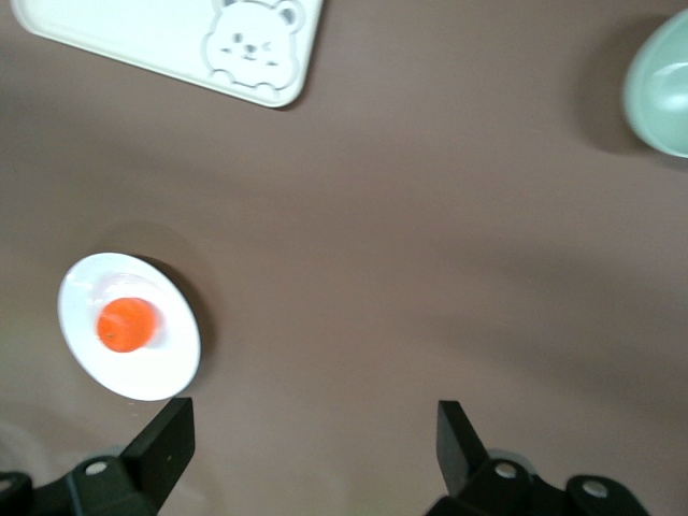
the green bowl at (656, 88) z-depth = 37.5 cm
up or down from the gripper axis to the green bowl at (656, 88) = up
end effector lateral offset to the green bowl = 29.5 cm to the right
